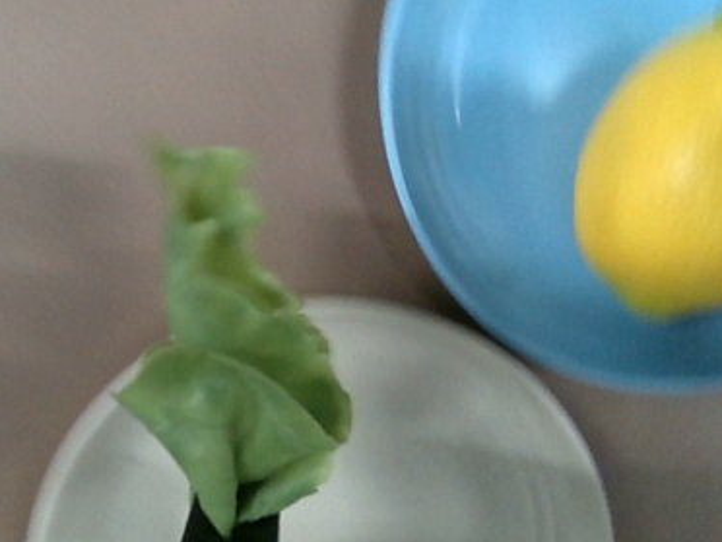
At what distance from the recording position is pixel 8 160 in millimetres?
243

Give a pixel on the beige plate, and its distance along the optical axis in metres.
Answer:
(474, 496), 0.277 metres

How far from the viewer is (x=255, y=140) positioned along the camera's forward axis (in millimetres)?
254

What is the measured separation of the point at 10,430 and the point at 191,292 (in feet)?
0.494

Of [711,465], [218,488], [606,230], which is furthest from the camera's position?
[711,465]

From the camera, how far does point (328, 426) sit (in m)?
0.158

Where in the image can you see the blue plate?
(530, 30)

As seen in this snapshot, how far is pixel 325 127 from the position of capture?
0.257 m

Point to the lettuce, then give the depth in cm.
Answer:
(241,360), 14.8 cm

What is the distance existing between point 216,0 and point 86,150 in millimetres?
66

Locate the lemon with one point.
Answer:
(697,193)

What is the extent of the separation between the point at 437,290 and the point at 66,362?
13.3 centimetres

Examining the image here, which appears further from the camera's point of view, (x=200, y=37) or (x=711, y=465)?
(x=711, y=465)

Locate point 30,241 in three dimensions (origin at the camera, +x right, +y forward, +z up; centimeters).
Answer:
(-11.4, 24.8, 1.0)

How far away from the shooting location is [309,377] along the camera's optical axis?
6.12 inches

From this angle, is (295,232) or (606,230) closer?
(606,230)

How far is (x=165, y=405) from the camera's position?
146 mm

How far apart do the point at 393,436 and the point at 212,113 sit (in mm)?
129

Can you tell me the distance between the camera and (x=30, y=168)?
24.4 cm

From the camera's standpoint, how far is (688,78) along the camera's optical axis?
0.216 metres

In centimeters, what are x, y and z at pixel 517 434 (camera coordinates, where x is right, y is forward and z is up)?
(5.3, 26.7, -5.6)
